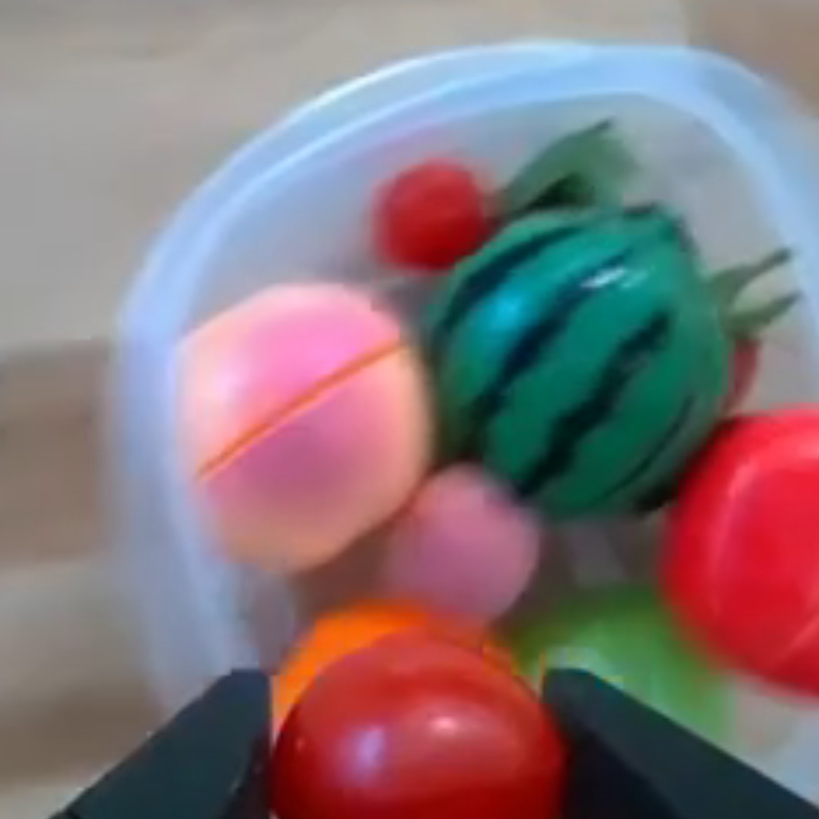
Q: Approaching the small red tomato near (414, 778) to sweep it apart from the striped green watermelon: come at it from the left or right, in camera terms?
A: Right
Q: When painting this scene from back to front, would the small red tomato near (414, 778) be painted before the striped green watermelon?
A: No
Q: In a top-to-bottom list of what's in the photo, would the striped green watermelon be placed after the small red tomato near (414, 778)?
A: No
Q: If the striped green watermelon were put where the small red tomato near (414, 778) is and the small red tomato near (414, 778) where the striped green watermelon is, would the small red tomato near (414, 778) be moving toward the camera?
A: No
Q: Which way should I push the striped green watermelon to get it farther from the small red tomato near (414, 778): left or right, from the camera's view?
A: Right
